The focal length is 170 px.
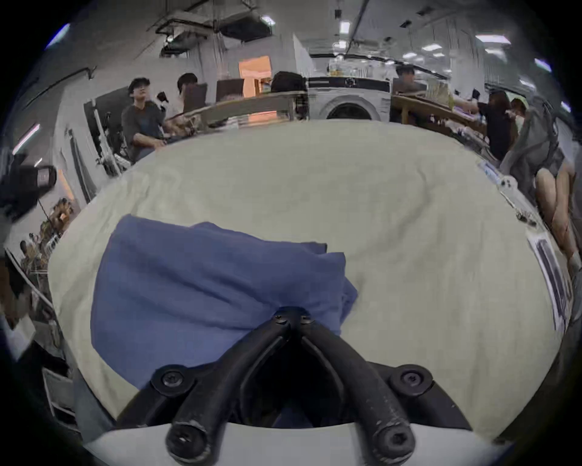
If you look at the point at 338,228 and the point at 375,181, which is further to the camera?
the point at 375,181

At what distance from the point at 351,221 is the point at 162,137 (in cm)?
190.0

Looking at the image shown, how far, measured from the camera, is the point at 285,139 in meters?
0.420

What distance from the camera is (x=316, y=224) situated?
0.185 m

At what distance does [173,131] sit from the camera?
1.236m

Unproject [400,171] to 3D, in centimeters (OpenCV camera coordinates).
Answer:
(19.0, -10.7, 24.8)

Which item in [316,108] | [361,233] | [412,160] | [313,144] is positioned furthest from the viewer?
[316,108]

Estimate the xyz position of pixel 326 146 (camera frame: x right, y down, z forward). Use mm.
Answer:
(79, -191, 347)

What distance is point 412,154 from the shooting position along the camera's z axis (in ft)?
0.986

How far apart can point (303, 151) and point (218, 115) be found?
3.917ft

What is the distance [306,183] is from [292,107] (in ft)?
3.852

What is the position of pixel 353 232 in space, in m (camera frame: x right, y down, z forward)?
(0.065, -0.001, 0.171)

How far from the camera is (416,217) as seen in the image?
0.173 meters

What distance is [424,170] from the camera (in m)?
0.249

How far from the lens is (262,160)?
1.076 ft

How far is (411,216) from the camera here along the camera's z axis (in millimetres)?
175

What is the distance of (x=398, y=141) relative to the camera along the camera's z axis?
1.201ft

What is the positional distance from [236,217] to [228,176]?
135 mm

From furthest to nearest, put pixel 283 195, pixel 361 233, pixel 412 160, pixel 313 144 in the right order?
pixel 313 144
pixel 412 160
pixel 283 195
pixel 361 233

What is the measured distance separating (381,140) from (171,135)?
5.885ft

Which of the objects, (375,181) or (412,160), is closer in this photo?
(375,181)

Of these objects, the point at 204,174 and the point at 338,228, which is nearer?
the point at 338,228

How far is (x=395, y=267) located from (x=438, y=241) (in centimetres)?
7.1
